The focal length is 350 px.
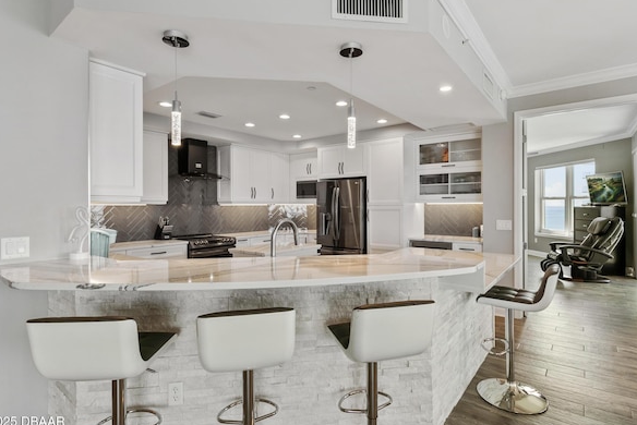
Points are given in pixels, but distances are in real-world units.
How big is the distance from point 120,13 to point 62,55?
0.63 meters

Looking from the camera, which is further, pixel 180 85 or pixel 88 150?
pixel 180 85

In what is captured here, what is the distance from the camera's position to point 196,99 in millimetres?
3744

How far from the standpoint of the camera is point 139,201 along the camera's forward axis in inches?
99.6

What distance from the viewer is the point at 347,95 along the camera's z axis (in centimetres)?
351

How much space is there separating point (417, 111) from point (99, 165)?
2866mm

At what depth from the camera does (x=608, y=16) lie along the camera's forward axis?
7.75 feet

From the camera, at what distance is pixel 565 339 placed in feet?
11.1

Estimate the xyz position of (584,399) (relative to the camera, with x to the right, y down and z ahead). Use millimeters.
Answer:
(1827, 1284, 2344)

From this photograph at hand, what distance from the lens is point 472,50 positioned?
8.68 feet

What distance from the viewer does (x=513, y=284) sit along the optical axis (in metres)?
3.87

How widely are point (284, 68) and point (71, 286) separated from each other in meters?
1.76

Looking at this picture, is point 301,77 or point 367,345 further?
point 301,77

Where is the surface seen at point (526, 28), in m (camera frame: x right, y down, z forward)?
(1.54, -1.36, 2.51)

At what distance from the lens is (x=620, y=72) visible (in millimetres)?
3218

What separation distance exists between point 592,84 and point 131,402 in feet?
15.1

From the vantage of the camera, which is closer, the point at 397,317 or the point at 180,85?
the point at 397,317

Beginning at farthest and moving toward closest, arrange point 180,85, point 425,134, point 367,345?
1. point 425,134
2. point 180,85
3. point 367,345

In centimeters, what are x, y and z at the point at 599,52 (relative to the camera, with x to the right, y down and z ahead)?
(243, -138, 292)

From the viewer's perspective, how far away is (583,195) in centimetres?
758

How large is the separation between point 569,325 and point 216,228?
487 centimetres

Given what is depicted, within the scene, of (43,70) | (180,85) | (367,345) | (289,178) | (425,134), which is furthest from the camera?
(289,178)

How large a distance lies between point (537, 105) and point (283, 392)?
12.4 feet
